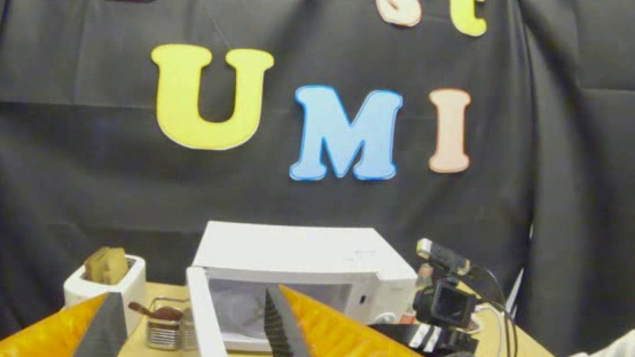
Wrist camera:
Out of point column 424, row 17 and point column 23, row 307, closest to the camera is point column 23, row 307.
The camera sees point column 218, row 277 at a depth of 63.3 centimeters.
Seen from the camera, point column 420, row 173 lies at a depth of 124.4 centimeters.
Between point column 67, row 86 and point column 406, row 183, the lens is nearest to point column 67, row 86.
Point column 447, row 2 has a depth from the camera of 117.7 centimeters.
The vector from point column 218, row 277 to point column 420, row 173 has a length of 83.8 centimeters.
